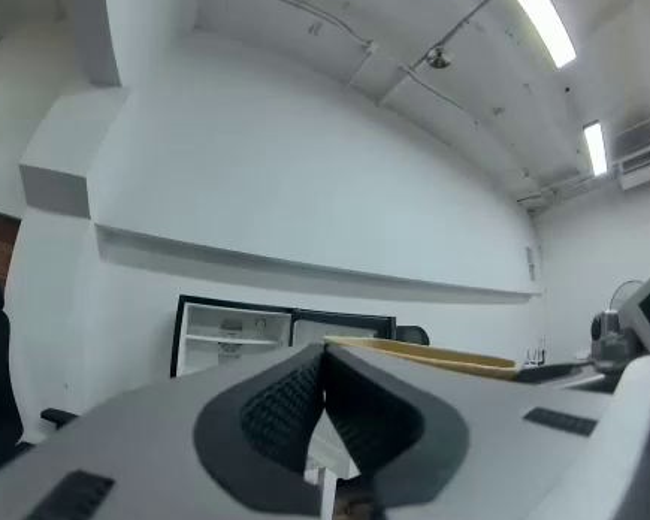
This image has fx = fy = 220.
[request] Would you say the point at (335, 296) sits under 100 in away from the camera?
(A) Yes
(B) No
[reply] (A)
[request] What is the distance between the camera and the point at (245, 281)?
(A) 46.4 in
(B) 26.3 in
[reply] (A)
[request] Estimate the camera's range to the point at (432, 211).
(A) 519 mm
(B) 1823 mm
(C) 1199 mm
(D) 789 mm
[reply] (B)
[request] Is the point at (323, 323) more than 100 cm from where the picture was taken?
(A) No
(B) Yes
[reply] (A)
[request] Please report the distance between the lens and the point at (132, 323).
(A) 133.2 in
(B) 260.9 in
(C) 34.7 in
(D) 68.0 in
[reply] (C)
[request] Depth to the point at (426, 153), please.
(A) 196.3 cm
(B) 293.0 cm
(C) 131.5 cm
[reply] (A)
